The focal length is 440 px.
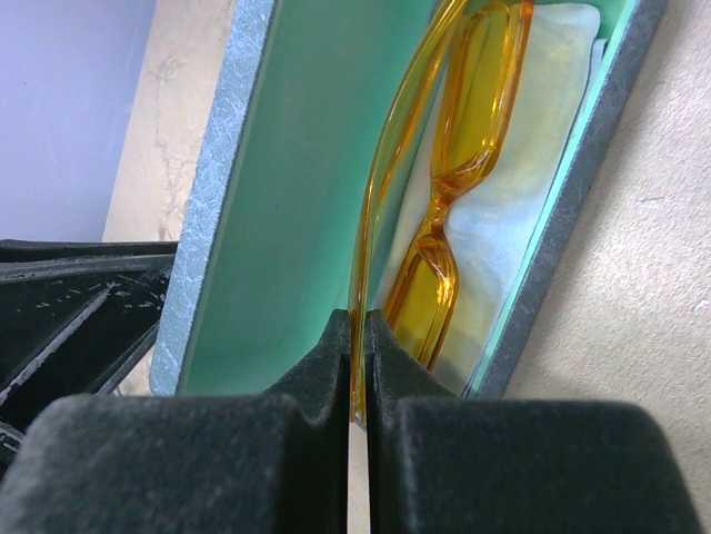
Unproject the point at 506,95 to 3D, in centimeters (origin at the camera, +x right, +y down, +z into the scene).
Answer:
(4.4, -5.5, 13.5)

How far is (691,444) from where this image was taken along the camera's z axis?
10.3 cm

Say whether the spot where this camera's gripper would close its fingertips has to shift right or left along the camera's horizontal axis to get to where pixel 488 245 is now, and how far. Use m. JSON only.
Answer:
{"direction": "right", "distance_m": 0.043}

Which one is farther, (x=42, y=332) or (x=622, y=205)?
(x=42, y=332)

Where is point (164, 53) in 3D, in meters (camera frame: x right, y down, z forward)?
(-0.188, -0.207, 0.408)

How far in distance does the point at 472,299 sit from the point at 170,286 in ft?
0.309

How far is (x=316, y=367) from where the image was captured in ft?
0.309

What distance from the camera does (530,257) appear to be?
0.121 m

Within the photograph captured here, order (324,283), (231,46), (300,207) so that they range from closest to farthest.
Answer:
(231,46)
(300,207)
(324,283)

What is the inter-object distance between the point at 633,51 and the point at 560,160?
1.24 inches

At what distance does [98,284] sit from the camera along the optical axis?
0.149m

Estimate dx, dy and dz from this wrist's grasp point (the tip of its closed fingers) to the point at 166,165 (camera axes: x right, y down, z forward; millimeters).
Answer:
(-172, -110, 231)

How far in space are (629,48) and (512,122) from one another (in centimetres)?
4.0

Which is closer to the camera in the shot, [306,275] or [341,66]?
[341,66]

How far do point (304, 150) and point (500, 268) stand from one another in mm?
71

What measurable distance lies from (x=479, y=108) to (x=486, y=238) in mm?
42

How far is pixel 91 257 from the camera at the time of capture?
0.156m

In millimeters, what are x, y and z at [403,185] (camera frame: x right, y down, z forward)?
(14, -30, 151)

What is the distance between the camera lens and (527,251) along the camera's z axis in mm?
122

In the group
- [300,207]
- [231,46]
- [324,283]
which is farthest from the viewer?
[324,283]

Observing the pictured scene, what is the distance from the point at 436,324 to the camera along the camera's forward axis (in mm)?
143

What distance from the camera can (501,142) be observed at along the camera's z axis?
139 mm

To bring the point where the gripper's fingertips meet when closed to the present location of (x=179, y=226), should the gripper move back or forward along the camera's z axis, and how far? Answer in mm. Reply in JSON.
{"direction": "forward", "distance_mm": 196}

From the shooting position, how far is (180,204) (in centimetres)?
34.7

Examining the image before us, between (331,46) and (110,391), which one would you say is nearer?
(331,46)

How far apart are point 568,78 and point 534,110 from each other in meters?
0.013

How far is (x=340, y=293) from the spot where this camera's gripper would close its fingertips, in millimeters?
18
